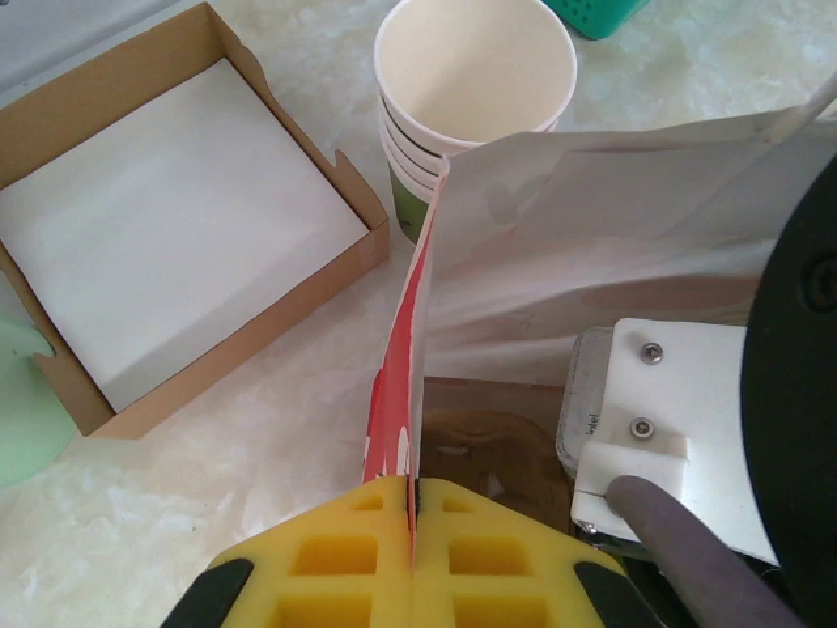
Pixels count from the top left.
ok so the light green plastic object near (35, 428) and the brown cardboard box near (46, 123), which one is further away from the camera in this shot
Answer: The brown cardboard box
